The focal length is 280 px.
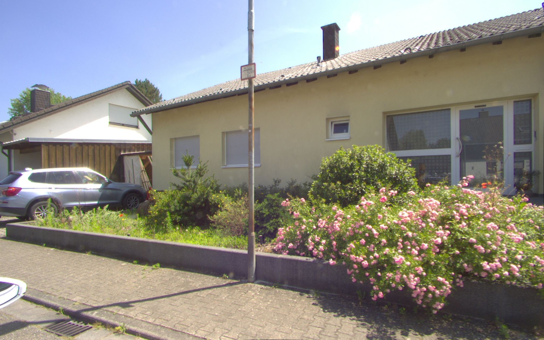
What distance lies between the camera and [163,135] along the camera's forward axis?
1158cm

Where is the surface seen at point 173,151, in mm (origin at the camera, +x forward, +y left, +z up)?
(11478, 4080, 945)

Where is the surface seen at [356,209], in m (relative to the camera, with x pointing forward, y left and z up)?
(4.22, -1.28, -0.50)

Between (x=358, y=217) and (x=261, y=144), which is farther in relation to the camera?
(x=261, y=144)

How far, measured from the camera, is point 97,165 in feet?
42.5

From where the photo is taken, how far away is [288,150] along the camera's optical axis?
8.55 m

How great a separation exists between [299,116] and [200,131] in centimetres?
415

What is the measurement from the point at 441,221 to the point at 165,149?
1058cm

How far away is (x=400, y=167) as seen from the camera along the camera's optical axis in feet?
15.3

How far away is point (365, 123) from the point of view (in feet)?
24.0

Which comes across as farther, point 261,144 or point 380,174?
point 261,144

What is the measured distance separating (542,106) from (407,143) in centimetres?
257

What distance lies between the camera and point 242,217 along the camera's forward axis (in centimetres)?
588

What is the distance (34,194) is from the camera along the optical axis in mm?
8465

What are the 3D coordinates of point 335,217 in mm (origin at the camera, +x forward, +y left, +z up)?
(4138, -940, -609)

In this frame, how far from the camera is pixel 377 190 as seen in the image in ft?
14.4

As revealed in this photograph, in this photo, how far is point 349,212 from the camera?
12.9 feet

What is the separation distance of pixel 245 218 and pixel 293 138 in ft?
11.2

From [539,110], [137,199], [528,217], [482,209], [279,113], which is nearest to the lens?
[482,209]

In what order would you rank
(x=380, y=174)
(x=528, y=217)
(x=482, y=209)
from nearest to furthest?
(x=482, y=209), (x=528, y=217), (x=380, y=174)

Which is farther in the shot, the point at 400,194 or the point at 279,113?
the point at 279,113

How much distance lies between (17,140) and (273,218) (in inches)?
496

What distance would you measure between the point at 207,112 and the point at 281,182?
4.39 m
